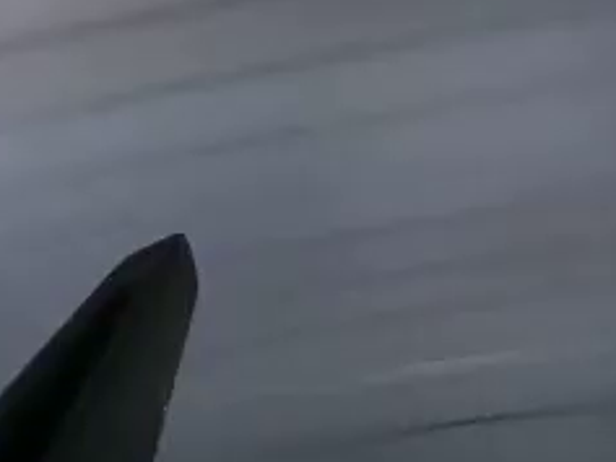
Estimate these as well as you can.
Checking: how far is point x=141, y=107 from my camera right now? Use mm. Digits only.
327
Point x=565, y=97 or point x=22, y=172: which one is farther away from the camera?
point x=22, y=172
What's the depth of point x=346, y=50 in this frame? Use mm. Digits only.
298
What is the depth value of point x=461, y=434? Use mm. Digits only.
418
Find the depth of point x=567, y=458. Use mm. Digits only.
386
